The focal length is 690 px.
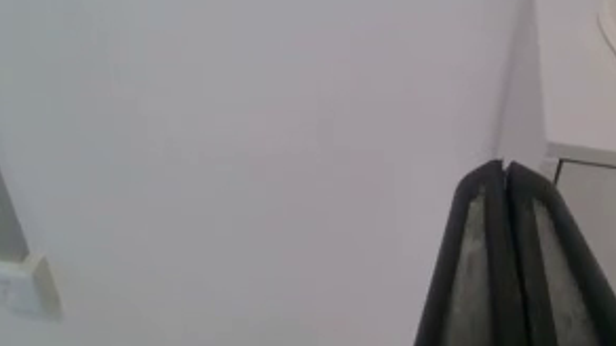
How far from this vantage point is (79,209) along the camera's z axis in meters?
0.74

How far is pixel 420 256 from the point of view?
26.58 inches

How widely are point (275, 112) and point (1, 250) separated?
0.35m

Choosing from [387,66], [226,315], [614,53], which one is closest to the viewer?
[614,53]

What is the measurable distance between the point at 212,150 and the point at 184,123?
3.4cm

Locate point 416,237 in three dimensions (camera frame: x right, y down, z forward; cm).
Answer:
(10.5, 6.3, 66.4)

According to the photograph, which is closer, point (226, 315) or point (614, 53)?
point (614, 53)

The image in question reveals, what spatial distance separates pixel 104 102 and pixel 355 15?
24.3cm

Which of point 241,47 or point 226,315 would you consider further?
point 226,315

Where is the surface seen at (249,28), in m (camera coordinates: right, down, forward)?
(-0.044, -0.115, 0.581)

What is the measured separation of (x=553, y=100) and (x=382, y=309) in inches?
17.54

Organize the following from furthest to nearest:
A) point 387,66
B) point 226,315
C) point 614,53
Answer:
point 226,315
point 387,66
point 614,53

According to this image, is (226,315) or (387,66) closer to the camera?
(387,66)

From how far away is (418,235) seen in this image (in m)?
0.66

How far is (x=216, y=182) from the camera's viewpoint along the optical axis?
68.0 cm

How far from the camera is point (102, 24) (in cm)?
61.0

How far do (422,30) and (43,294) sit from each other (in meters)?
0.52

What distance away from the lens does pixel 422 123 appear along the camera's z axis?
0.59 metres

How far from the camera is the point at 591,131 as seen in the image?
30.6cm

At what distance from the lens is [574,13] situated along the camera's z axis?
16.43 inches

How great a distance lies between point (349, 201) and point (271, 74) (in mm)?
141

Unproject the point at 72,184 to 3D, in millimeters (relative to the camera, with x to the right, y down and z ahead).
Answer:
(-221, 13, 720)

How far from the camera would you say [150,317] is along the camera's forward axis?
81.2 centimetres
